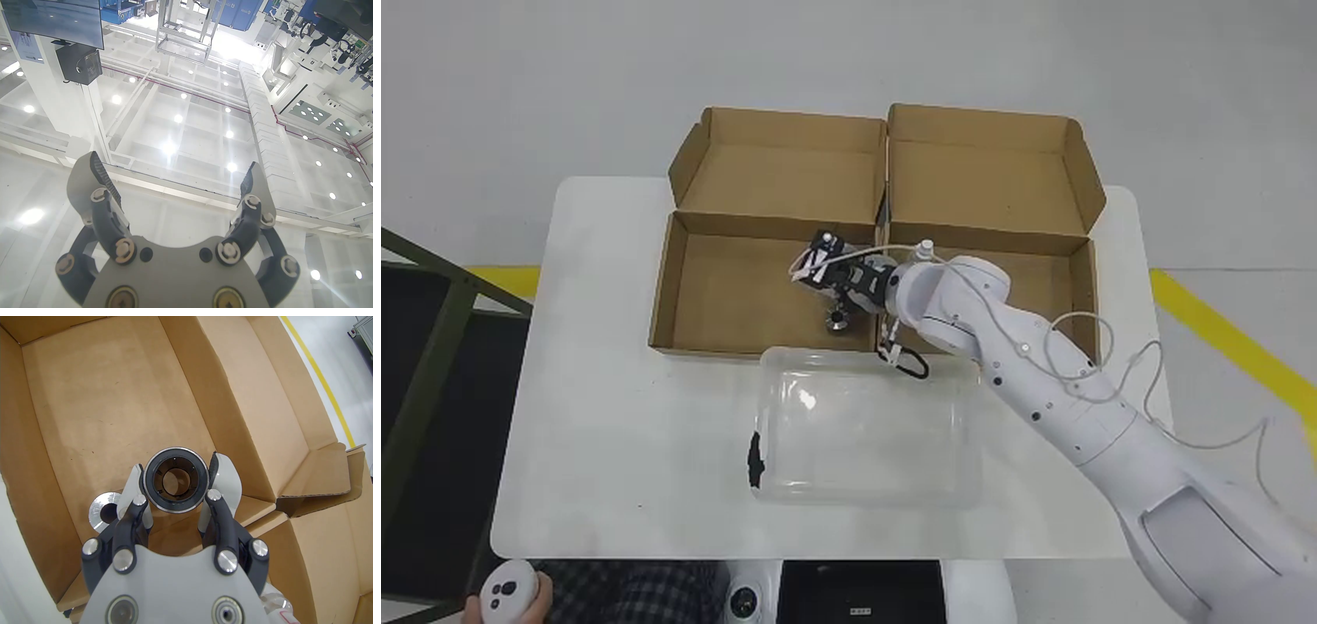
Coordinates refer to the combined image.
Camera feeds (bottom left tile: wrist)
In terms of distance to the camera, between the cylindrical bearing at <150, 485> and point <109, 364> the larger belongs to point <109, 364>.
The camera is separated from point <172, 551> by 4.6 inches.
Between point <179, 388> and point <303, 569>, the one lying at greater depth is point <179, 388>.
